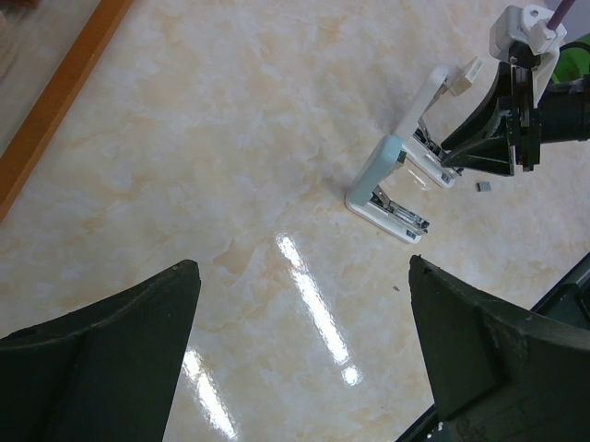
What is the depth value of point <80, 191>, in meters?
Around 0.299 m

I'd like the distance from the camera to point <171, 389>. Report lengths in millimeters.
Around 120 mm

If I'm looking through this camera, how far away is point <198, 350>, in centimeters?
Around 31.1 cm

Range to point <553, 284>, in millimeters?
Around 526 mm

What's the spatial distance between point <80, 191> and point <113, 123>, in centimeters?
Around 6.9 cm

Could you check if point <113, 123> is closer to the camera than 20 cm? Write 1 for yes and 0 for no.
0

